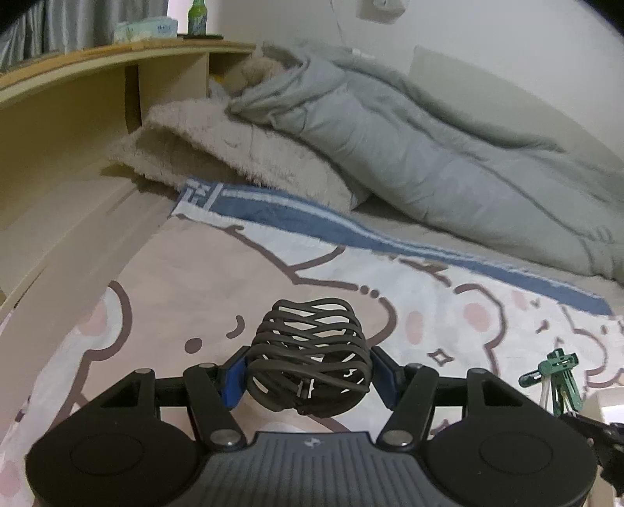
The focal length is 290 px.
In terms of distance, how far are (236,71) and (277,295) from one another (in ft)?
3.104

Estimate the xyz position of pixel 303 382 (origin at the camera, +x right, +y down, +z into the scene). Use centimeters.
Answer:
(-0.4, 4.4, 12.6)

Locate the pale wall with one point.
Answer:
(507,58)

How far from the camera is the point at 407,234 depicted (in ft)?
1.772

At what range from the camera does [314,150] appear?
473 mm

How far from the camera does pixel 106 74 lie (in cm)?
46.9

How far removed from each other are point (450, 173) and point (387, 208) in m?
0.161

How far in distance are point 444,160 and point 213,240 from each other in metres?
0.487

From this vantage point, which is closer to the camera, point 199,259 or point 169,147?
point 199,259

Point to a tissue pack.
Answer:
[146,28]

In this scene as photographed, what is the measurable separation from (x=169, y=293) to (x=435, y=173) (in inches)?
20.02

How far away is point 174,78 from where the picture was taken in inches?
23.47

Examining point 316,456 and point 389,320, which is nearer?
point 316,456

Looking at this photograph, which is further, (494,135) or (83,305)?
(494,135)

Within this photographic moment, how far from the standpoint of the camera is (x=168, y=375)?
0.244 metres

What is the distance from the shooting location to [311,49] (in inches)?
22.58

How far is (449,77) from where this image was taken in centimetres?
74.3

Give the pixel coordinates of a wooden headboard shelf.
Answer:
[77, 70]

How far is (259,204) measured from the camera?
1.427ft

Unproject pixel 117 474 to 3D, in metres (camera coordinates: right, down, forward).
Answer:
(-0.040, 0.039, 0.040)
